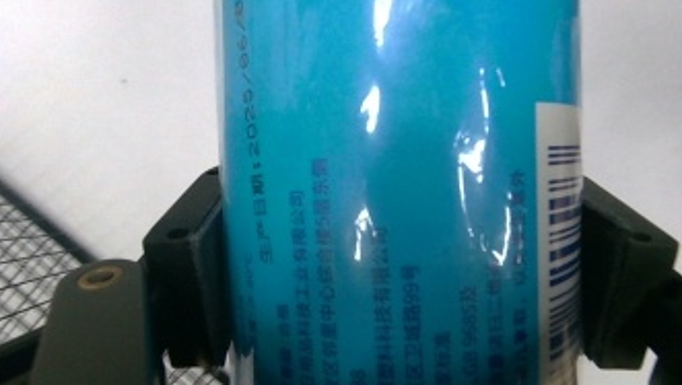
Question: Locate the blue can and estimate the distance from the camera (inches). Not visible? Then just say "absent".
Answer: 398,204, 2.5 inches

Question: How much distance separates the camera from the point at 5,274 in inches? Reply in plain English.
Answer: The depth is 10.1 inches.

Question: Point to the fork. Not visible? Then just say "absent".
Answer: absent

